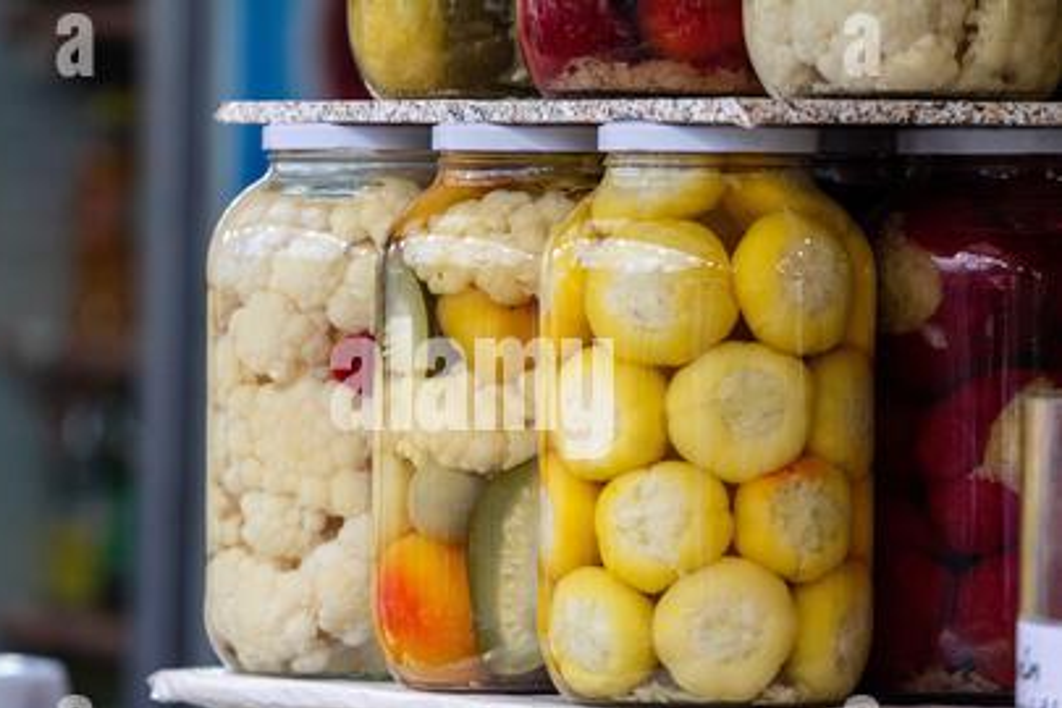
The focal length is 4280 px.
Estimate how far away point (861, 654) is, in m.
1.923
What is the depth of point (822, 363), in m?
1.906
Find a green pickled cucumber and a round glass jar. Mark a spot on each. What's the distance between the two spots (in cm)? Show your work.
Green pickled cucumber: pixel (507, 572), depth ≈ 197.7 cm
Round glass jar: pixel (709, 428), depth ≈ 187.5 cm
Difference across the image ≈ 11.0 cm
Depth difference = 197.7 − 187.5 = 10.2 cm
Total distance = √(difference across the image² + depth difference²) = √(11.0² + 10.2²) = 15.0 cm
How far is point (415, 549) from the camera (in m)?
1.981
